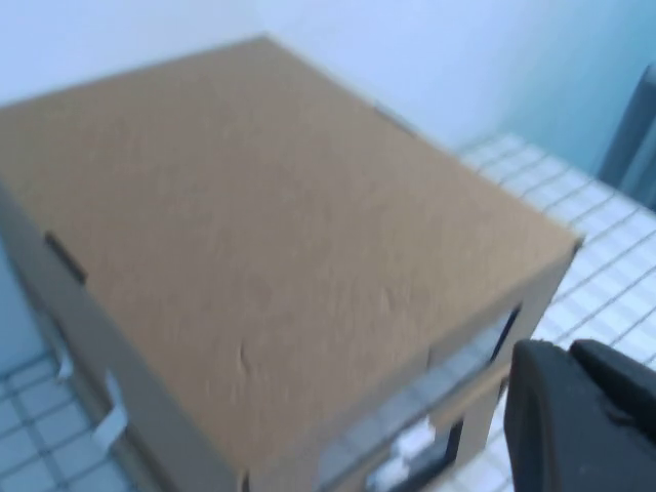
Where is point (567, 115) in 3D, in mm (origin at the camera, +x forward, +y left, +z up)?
(1082, -408, 235)

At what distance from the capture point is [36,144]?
1.452 ft

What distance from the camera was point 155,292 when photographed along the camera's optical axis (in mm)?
353

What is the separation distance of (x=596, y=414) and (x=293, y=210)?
32.7 cm

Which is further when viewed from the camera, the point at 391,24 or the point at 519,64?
the point at 519,64

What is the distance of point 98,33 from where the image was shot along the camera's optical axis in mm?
508

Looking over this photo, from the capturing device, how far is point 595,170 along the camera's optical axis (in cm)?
130.8

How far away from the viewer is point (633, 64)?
1110mm

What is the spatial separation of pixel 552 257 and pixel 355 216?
125mm

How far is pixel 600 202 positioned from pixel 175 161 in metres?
0.664

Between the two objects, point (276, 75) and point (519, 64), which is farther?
point (519, 64)

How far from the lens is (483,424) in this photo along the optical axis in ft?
1.775

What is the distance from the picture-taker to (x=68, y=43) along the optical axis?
497mm

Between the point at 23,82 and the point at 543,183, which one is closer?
the point at 23,82

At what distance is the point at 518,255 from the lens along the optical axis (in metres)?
0.386

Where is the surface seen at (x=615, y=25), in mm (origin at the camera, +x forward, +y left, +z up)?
(993, -451, 359)

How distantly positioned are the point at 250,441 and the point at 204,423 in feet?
0.080

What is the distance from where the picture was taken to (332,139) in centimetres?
46.3

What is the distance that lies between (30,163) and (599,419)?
425 millimetres

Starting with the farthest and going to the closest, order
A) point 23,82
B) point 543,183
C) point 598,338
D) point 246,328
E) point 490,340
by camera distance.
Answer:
1. point 543,183
2. point 598,338
3. point 23,82
4. point 490,340
5. point 246,328

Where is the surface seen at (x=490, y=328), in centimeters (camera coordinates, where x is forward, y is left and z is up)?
(39.2, -10.1, -4.8)

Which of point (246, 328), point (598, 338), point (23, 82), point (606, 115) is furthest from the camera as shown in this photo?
point (606, 115)

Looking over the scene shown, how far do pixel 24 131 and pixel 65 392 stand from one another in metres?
0.288
